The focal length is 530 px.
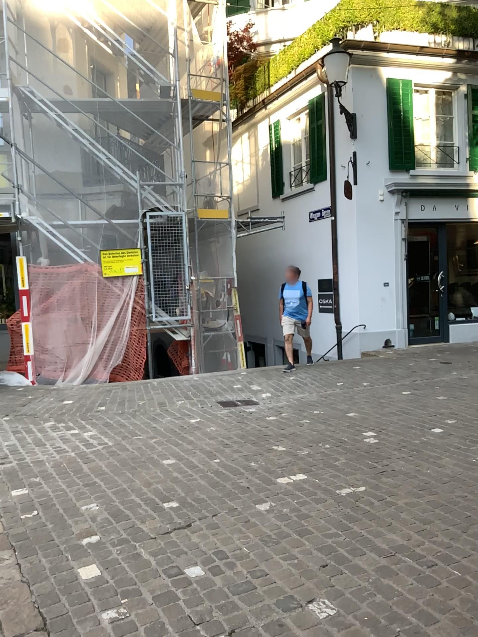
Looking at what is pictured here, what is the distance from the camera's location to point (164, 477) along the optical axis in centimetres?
376

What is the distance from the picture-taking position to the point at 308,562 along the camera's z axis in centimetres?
251

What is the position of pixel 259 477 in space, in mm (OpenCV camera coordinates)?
(146, 1153, 3680)

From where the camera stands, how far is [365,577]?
236cm

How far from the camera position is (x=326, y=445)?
4.41 metres

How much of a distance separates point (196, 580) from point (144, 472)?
1.56 m

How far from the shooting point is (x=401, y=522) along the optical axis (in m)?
2.88

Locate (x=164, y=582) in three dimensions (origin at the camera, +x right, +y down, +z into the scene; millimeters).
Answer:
(-333, 1226, 2402)

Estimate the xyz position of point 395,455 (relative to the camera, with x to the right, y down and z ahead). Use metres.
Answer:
(1.21, 1.10, 4.07)

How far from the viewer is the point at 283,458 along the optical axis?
411 cm

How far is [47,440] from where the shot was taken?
489cm

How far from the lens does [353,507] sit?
3109mm

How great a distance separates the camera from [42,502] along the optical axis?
340cm

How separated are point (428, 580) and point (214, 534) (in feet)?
3.60
